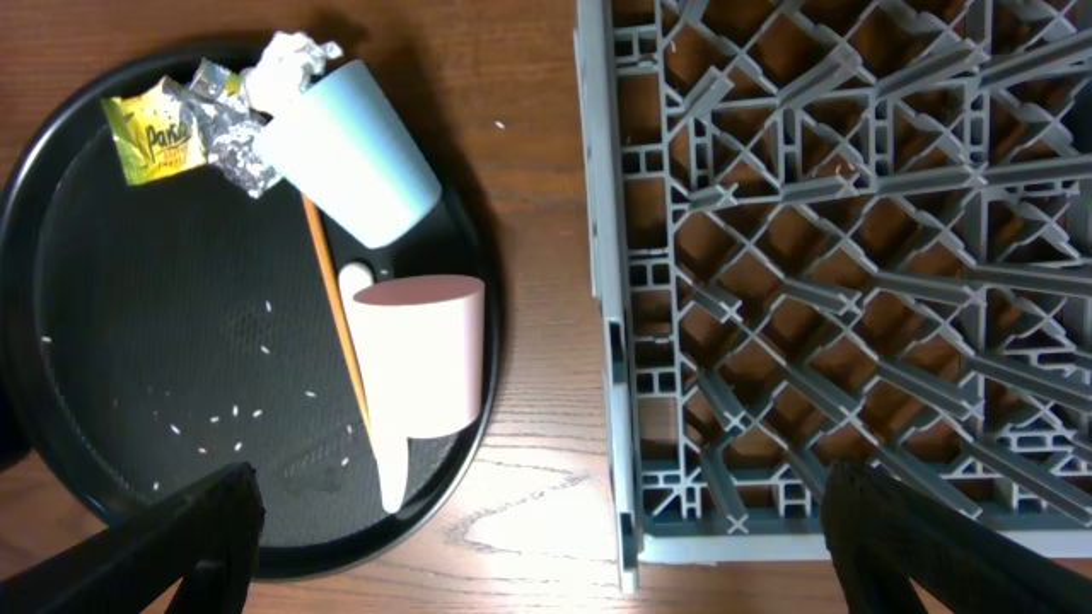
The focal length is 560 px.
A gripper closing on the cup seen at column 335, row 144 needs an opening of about 0.086 metres.
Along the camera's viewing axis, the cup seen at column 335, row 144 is 0.294 metres out.
